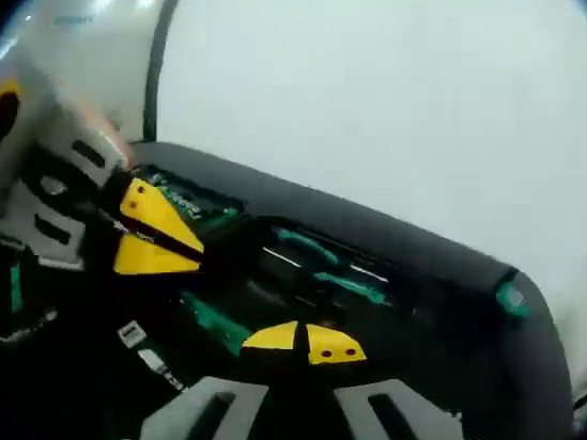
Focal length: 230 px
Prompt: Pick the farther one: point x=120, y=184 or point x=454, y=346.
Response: point x=454, y=346

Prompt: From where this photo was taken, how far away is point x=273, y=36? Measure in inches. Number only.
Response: 15

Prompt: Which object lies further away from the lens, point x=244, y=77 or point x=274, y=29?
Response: point x=244, y=77

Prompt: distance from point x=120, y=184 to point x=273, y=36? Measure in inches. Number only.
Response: 19

